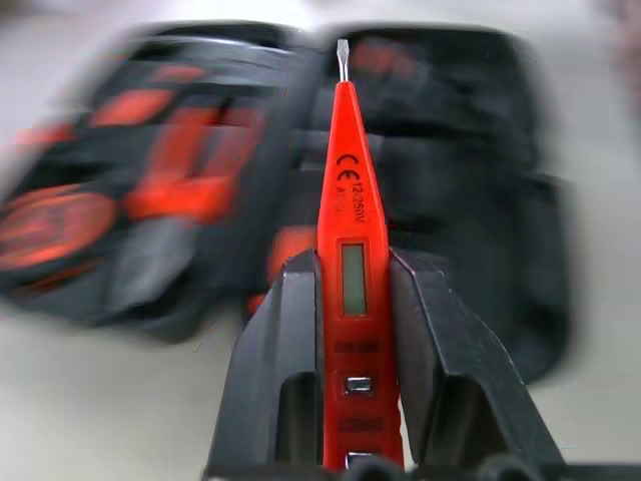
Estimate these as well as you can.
<question>is the surface at column 215, row 264 behind the surface at column 337, row 392 depth-wise
Reply YES or NO.</question>
<answer>YES.</answer>
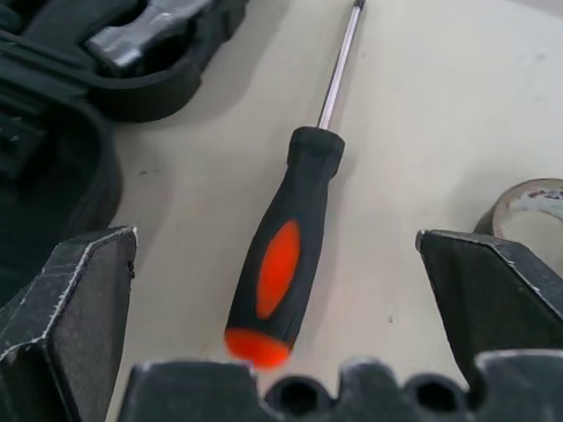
<question>is the surface at column 98, row 83 behind the surface at column 187, row 123 depth-wise
Reply YES or NO.</question>
<answer>NO.</answer>
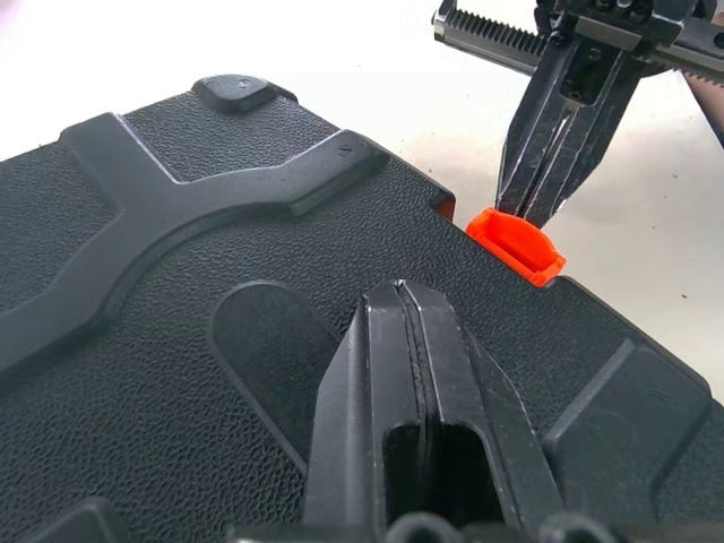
<question>is the latch @ column 518, row 243 behind the textured lid @ column 226, row 373 depth-wise
Reply YES or NO.</question>
<answer>YES.</answer>
